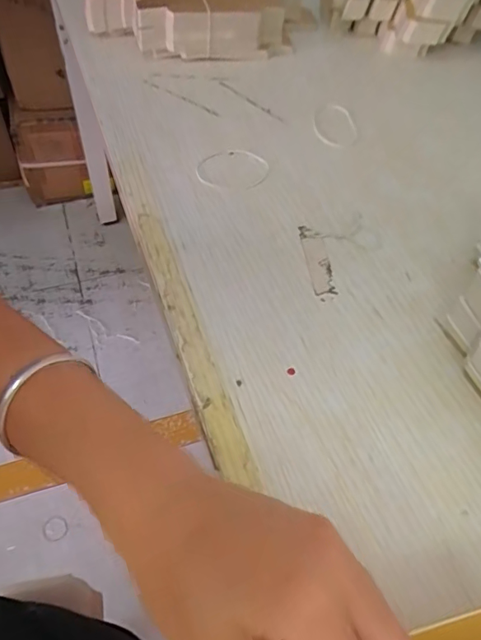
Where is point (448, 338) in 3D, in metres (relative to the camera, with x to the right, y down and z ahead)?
(0.132, 0.012, 0.314)

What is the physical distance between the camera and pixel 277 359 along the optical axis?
0.972ft

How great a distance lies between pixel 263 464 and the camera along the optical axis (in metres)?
0.26

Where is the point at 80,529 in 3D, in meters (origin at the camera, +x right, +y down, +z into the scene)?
(-0.296, 0.387, 0.911)

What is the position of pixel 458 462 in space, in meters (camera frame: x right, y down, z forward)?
(0.115, 0.076, 0.261)

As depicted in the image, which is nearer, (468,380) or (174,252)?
(468,380)

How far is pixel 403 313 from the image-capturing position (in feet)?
1.06

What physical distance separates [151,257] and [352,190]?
0.565 feet

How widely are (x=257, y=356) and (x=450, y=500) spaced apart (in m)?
0.13

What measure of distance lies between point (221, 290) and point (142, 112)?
22.7 cm

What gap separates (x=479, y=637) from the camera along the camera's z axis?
20.3 centimetres

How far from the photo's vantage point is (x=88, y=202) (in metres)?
1.47

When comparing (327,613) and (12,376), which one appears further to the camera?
(12,376)

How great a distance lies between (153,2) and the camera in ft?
1.66

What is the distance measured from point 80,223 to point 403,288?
1253mm

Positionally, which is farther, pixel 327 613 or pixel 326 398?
pixel 326 398

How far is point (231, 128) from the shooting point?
446 mm

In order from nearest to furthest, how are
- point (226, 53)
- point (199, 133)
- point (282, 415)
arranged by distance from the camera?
point (282, 415)
point (199, 133)
point (226, 53)

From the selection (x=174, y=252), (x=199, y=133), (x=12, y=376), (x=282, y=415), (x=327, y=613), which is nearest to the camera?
(x=327, y=613)

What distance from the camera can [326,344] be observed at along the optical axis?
1.009ft

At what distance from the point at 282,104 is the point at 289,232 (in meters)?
0.19

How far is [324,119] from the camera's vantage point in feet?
1.52

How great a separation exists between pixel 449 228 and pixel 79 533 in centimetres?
84.0
